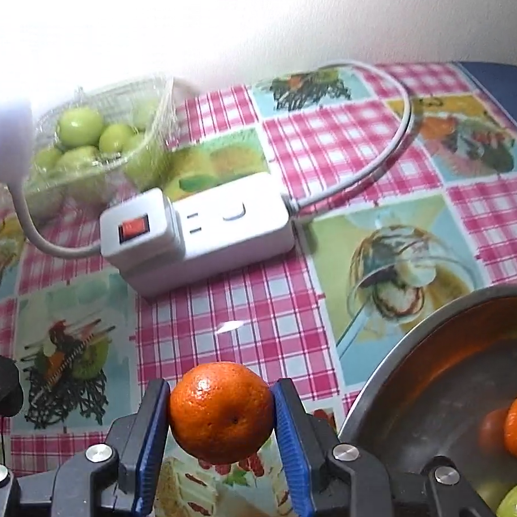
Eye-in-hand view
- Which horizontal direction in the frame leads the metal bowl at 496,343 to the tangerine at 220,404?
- Left
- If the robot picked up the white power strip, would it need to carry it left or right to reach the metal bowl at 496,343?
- Right
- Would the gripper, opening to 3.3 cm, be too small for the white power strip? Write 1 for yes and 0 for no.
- 1
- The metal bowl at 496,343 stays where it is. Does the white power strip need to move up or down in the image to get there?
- Down
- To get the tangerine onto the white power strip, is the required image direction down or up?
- Up
